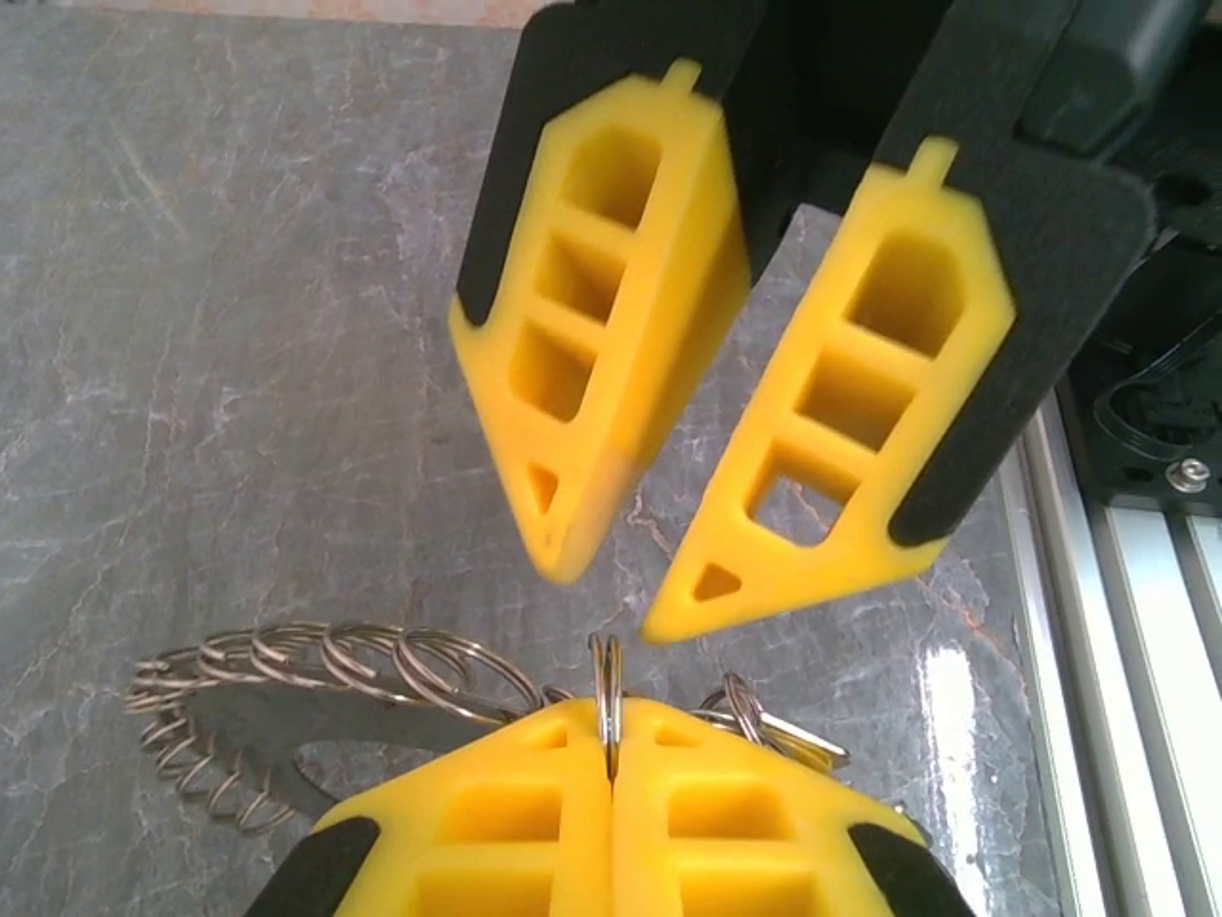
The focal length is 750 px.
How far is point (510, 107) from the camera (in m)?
0.089
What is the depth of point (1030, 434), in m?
0.314
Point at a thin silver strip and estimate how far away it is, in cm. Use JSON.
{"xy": [1131, 830], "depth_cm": 23.0}
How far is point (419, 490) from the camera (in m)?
0.307
